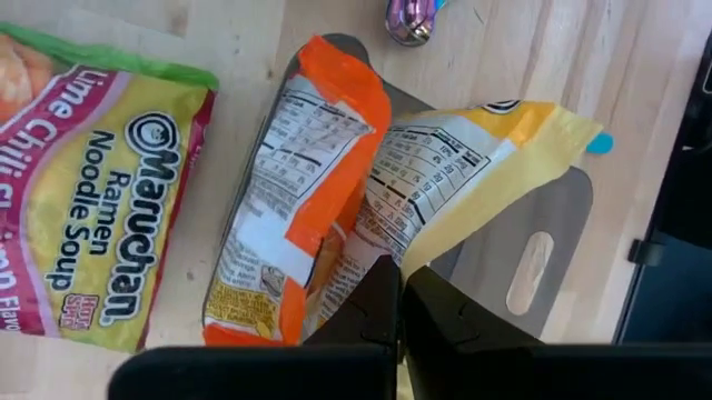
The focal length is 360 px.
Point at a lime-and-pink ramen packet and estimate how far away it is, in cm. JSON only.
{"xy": [100, 211], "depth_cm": 14.9}
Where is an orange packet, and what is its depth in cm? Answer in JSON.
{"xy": [300, 200], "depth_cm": 9.0}
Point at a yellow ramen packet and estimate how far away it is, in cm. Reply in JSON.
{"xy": [467, 178], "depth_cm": 9.9}
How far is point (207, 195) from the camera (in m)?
0.198
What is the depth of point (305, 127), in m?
0.098
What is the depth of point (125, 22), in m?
0.167
